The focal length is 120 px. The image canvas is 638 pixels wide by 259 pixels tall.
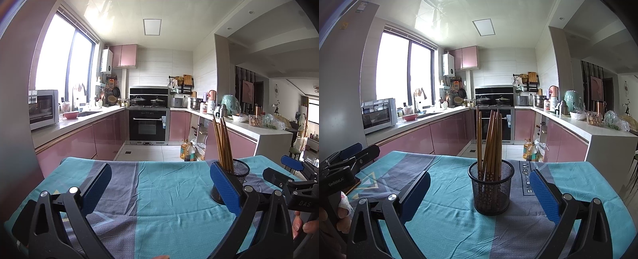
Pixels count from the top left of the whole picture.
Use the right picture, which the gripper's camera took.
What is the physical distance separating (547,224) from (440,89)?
255.0cm

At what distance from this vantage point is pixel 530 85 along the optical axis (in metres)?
2.428

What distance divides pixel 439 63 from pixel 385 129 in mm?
1949

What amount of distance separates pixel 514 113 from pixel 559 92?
1.014 metres

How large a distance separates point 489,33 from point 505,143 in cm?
226.1

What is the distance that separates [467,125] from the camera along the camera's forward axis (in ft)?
7.731

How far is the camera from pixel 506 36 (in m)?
1.733

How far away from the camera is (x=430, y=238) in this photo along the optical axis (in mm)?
155

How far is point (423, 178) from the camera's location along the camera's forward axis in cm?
9.1

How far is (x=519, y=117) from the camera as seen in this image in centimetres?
225.3

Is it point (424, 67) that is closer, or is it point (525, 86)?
point (424, 67)

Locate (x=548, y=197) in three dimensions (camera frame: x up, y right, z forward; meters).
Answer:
(-0.045, 0.052, 0.073)

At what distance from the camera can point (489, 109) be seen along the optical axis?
92.63 inches

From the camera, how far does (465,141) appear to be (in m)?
2.298

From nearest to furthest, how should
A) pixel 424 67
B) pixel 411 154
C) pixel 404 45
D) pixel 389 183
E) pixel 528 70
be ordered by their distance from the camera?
pixel 389 183 < pixel 411 154 < pixel 404 45 < pixel 424 67 < pixel 528 70

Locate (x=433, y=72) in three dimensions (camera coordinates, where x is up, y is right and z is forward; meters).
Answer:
(1.329, -0.941, 2.123)

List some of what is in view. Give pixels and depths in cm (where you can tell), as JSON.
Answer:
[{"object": "round black wire-mesh cup", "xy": [491, 192]}, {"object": "turquoise-and-grey patterned cloth", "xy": [446, 224], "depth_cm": 19.1}]

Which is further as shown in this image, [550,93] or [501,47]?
[501,47]
